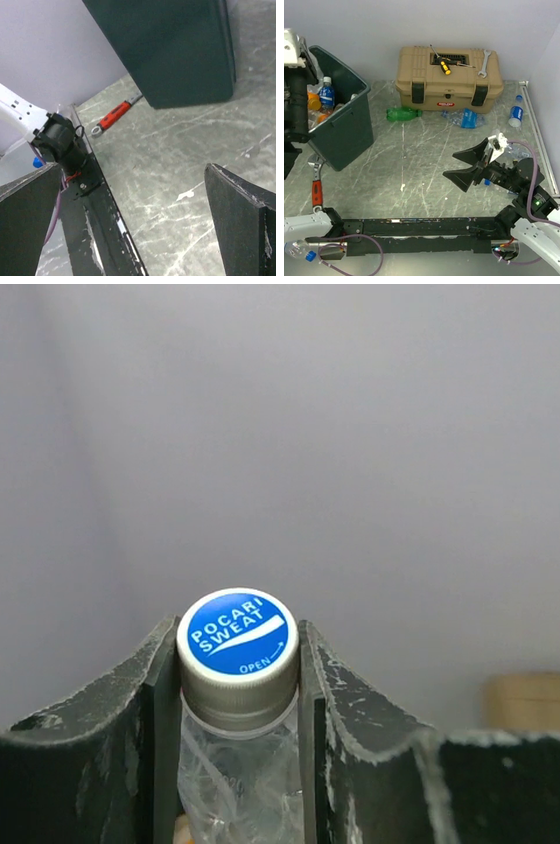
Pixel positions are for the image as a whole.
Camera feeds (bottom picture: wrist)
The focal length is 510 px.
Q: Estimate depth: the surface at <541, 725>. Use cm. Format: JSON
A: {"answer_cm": 61.7}
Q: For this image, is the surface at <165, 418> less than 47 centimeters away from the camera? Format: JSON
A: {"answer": false}
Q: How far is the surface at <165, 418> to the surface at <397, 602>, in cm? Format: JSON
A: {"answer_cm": 40.1}
